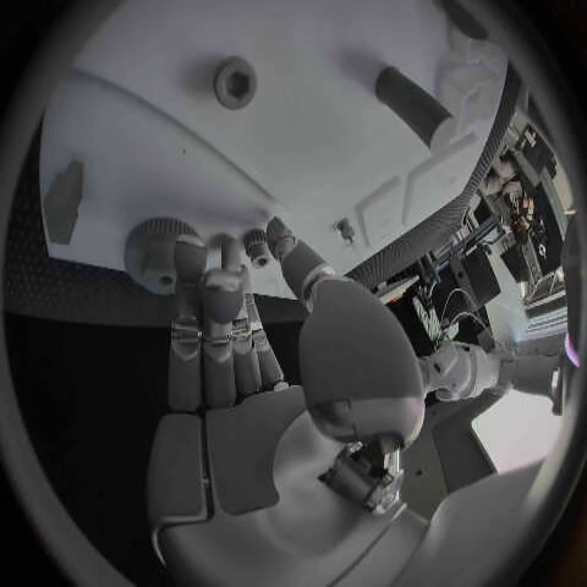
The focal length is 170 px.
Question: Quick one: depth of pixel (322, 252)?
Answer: 20.3 centimeters.

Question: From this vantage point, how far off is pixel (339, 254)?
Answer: 23.2 centimeters.

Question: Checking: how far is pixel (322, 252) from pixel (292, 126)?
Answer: 14.8 centimeters.

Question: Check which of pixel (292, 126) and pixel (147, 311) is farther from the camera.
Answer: Pixel (147, 311).

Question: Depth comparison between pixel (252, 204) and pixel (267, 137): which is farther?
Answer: Pixel (252, 204).

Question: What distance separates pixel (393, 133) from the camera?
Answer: 8.3 centimeters.

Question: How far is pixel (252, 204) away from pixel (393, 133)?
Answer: 11.1 centimeters.

